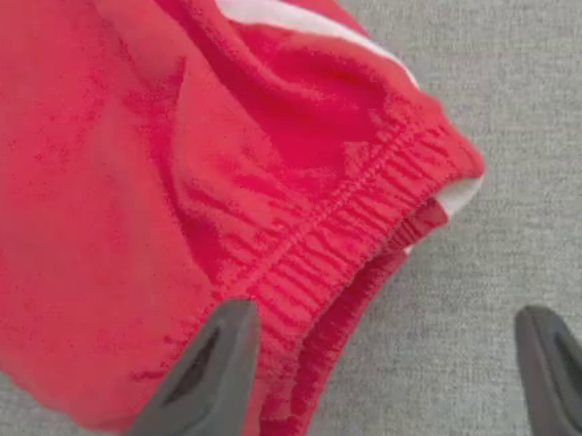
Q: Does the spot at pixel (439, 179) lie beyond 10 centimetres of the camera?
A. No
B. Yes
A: B
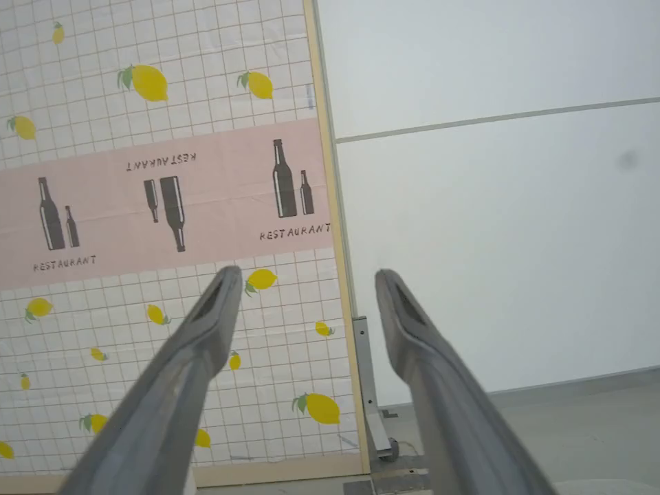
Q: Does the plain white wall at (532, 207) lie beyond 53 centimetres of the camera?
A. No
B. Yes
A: B
